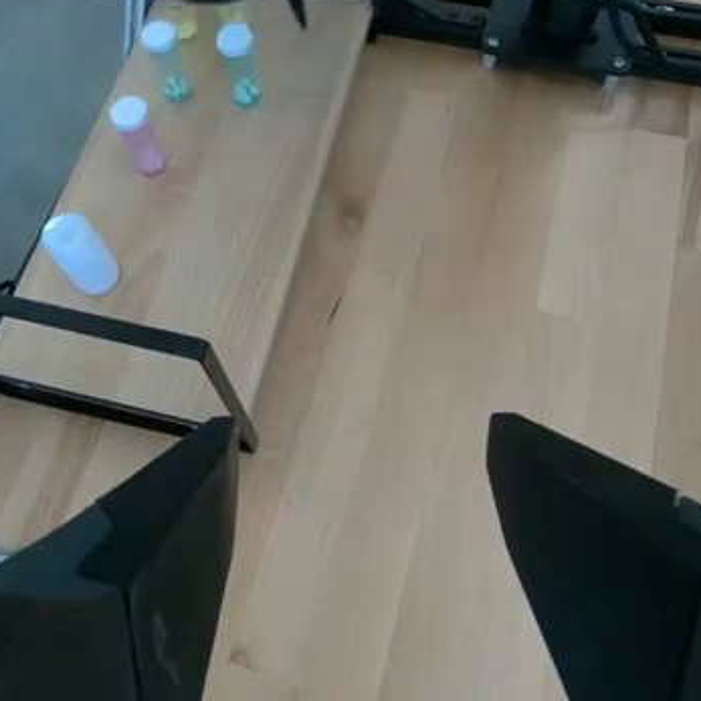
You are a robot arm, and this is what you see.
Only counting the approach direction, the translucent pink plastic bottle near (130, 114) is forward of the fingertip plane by 38.9 centimetres.
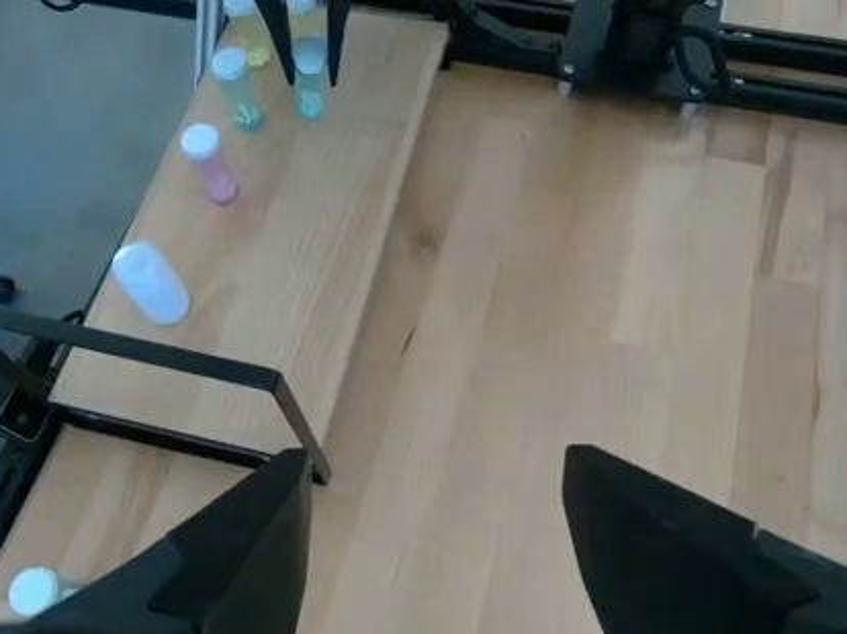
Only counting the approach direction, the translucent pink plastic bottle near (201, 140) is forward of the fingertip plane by 38.9 centimetres.
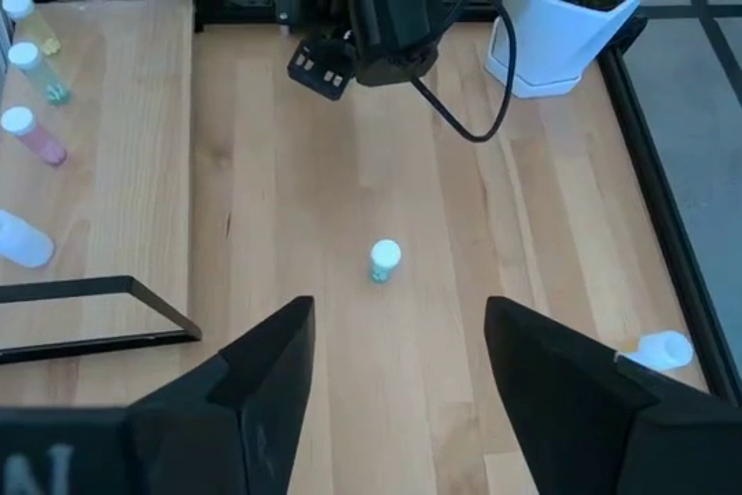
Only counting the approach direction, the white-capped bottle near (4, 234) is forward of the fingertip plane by 23.9 centimetres.
